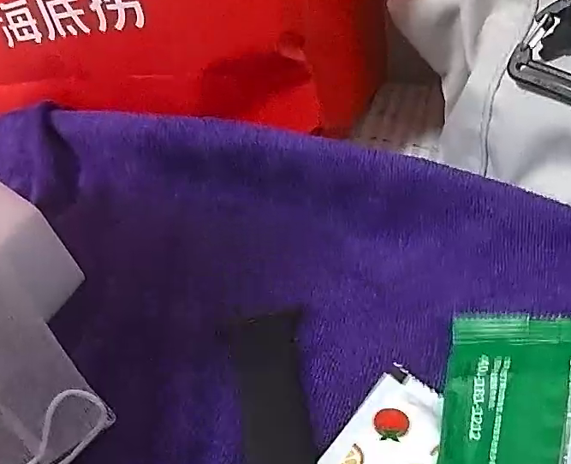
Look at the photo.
* **estimated 3D distance, pixel <115, 365> to pixel <555, 193>:** 17.0 cm
* **distance from camera to pixel <373, 415>:** 15.1 cm
* **depth at pixel <425, 354>:** 16.4 cm
* **pixel <447, 446> z distance from camera:** 13.8 cm
* **sensor-to-pixel <115, 365> distance:** 18.0 cm
* **camera-to-pixel <409, 371> distance:** 16.1 cm
* **depth reading for pixel <555, 193>:** 17.2 cm
